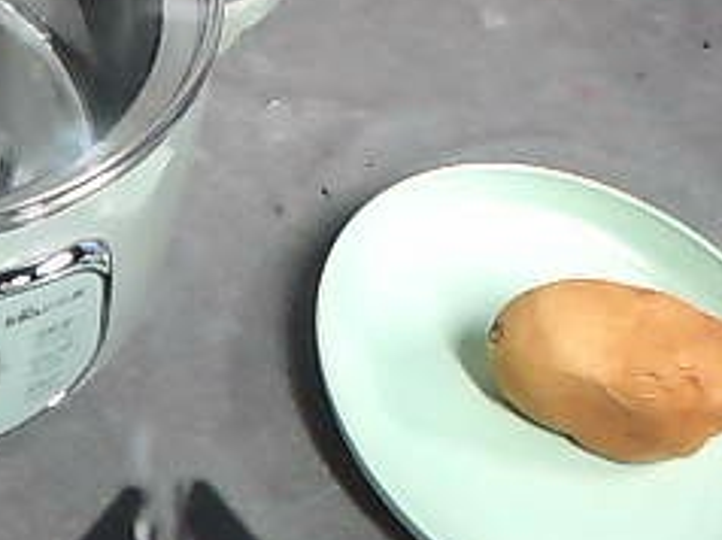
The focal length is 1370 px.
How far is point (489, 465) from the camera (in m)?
0.494
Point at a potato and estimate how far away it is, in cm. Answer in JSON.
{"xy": [608, 362], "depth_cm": 47.9}
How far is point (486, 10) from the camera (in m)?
0.677
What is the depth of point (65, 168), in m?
0.369
